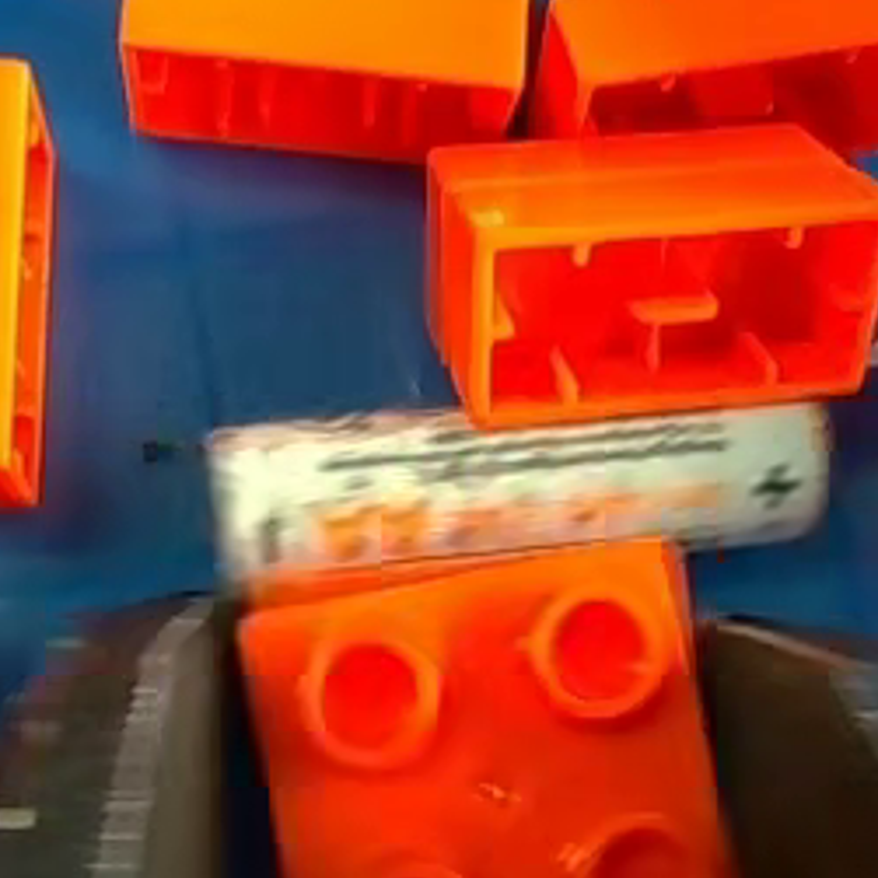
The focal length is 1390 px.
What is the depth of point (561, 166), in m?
0.105
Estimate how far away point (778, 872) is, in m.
0.094
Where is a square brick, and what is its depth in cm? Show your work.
Position in the image: (487, 778)
Edge pixels: (273, 831), (712, 759)
Apparent size = sqrt((712 - 273)**2 + (831 - 759)**2) = 445 px
True size ~ 3.2 cm
Distance from the camera = focal length * true size / apparent size = 1390 * 3.2 / 445 = 10.0 cm
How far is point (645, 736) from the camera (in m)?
0.098
